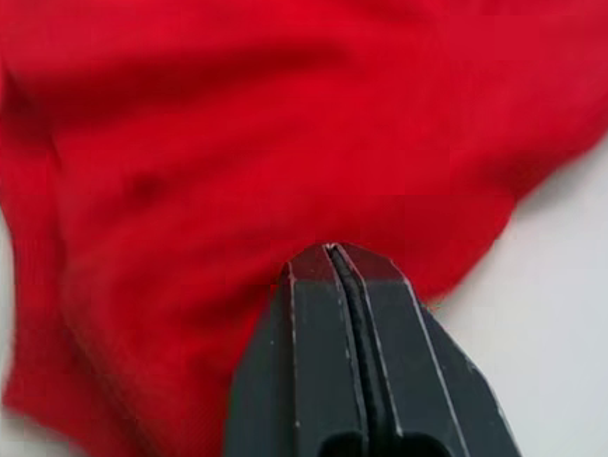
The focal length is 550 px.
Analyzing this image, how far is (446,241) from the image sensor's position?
0.114 metres

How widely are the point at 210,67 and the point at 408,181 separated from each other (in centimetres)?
5.6

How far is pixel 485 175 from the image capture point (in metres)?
0.122

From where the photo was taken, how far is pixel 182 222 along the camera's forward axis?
4.18 inches

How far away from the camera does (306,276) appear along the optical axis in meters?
0.075

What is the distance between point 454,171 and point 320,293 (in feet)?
0.196

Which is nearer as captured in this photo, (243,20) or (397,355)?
(397,355)

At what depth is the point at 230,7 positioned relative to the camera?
0.466 feet

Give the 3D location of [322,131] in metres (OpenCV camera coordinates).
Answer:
(0.004, -0.023, 0.129)

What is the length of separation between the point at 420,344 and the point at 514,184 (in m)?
0.073

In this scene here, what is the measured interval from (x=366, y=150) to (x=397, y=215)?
0.019 meters

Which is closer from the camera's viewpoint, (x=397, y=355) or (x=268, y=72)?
(x=397, y=355)

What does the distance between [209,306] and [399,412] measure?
46 mm

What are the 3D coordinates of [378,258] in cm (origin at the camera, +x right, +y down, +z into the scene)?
(1.1, 0.4, 8.3)

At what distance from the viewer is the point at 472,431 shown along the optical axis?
58 millimetres

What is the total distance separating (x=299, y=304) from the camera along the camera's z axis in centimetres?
7.0

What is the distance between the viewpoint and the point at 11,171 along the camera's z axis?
125 millimetres

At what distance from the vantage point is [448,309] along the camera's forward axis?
0.117 meters

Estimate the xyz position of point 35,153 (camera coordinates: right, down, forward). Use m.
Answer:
(-0.064, -0.018, 0.127)

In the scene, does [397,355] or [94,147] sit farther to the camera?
[94,147]
